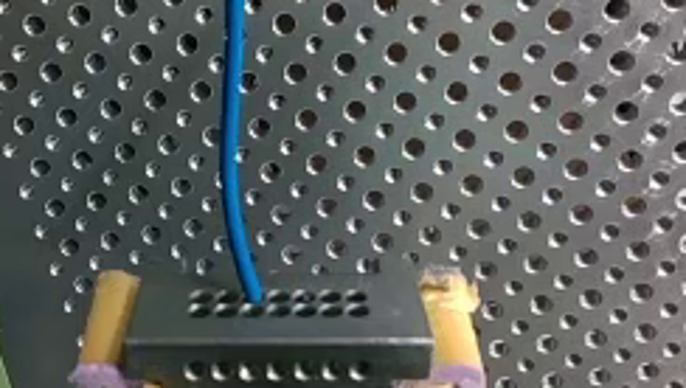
**distance camera the spot at <541, 94>
A) 33.4 centimetres B) 92.2 centimetres C) 55.5 centimetres D) 20.1 centimetres**
A

**Could you estimate how far the spot at <465, 243> is from the camera?
A) 75.0 centimetres B) 156.0 centimetres C) 36.1 centimetres**
C

**What's the depth to the spot at <504, 257>?
A) 36.3 centimetres B) 14.6 centimetres C) 23.0 centimetres D) 57.1 centimetres**
A

**what is distance of the spot at <541, 355> to the camera
A) 20.0 centimetres B) 38.0 centimetres**
B

**How far would I have to move to get from the spot at <504, 257> to the spot at <493, 40> in a straight line?
A) 9.3 centimetres B) 4.4 centimetres**
A

**Taking depth into account, what's the distance between the spot at <448, 181> and the spot at <465, 243>?
A) 1.5 centimetres B) 2.9 centimetres C) 0.7 centimetres**
B

**How far is the spot at <448, 181> from where the picture was taken?
A) 35.0 centimetres B) 24.4 centimetres**
A

